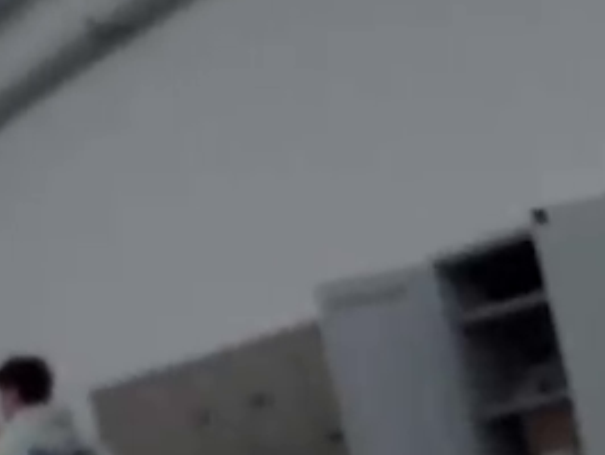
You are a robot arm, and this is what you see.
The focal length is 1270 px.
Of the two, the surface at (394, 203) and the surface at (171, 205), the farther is the surface at (171, 205).
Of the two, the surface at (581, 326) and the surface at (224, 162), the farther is the surface at (224, 162).
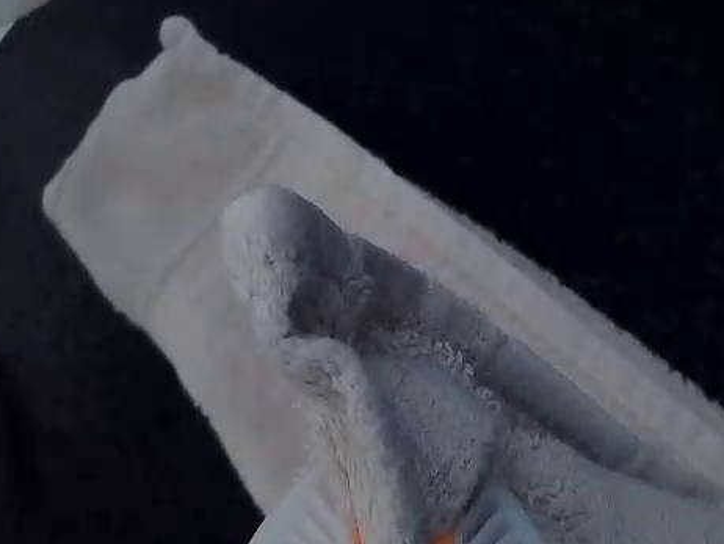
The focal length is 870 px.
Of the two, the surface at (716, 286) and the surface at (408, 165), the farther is the surface at (408, 165).
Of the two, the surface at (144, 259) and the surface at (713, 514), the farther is the surface at (144, 259).
